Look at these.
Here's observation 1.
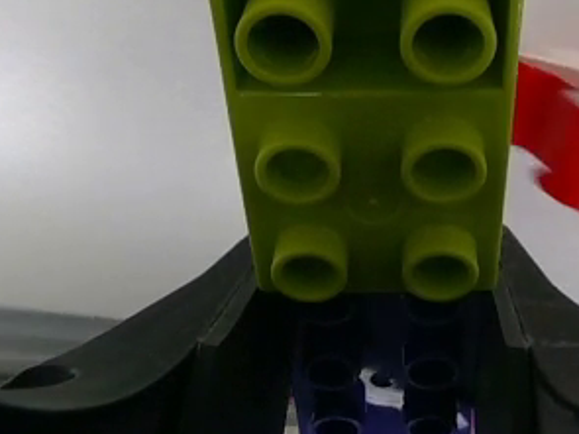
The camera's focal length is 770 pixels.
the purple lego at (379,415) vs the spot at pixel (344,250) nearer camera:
spot at pixel (344,250)
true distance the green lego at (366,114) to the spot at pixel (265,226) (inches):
0.9
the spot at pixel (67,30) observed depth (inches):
9.8
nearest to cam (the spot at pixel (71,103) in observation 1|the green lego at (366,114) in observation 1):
green lego at (366,114) in observation 1
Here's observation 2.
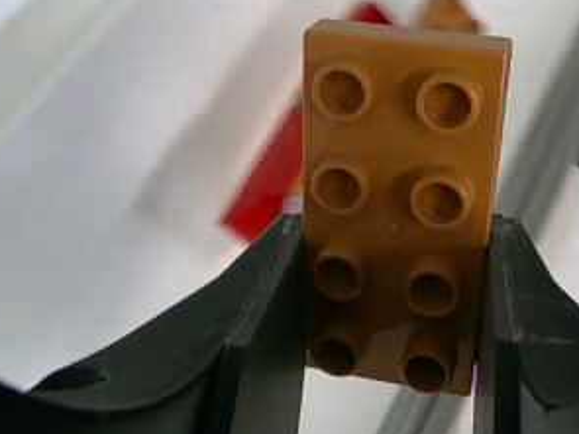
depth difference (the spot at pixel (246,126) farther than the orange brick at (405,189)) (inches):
8.8
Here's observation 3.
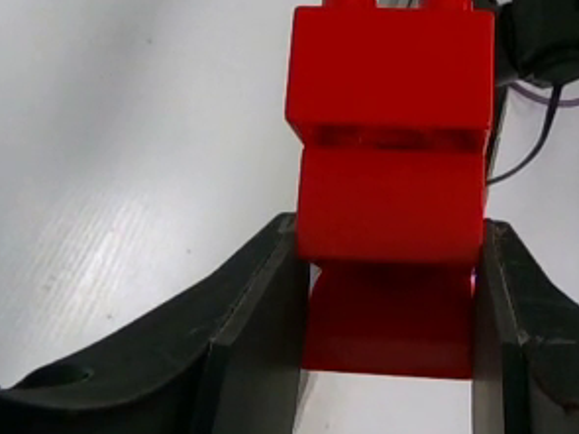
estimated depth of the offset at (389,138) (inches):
4.9
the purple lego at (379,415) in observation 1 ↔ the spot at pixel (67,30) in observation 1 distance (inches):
6.7
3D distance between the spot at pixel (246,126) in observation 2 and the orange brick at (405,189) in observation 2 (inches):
9.0
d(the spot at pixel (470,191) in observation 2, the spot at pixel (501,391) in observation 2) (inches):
3.4
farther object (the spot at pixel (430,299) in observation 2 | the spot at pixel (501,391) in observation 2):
spot at pixel (430,299) in observation 2
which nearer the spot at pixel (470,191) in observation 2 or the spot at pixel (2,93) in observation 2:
spot at pixel (470,191) in observation 2
